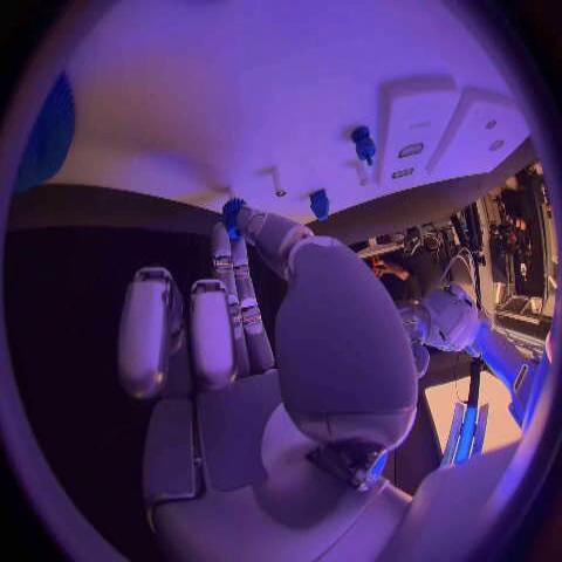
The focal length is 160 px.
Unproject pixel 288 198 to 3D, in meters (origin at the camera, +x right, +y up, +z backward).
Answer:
(0.014, 0.074, -0.167)

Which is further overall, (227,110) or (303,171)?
(303,171)

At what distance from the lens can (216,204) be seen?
0.144 m

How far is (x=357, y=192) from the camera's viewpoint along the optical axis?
0.175m

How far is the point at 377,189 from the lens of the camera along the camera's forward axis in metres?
0.167

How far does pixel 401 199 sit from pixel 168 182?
1.031 ft

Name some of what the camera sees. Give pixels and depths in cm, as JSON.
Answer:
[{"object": "board", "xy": [234, 105], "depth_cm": 5.9}]

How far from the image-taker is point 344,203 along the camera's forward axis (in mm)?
203

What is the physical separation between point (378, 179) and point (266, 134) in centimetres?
13.5

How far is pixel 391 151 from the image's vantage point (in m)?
0.092

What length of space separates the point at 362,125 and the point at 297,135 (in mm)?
46

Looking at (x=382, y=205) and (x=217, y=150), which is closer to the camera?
(x=217, y=150)

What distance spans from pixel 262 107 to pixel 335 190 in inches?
4.96

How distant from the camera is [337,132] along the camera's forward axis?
8.5 cm

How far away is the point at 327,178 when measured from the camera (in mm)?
140

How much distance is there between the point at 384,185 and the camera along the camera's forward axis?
0.153 metres

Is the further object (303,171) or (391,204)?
(391,204)

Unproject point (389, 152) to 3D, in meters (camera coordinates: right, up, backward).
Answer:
(0.092, 0.084, -0.093)
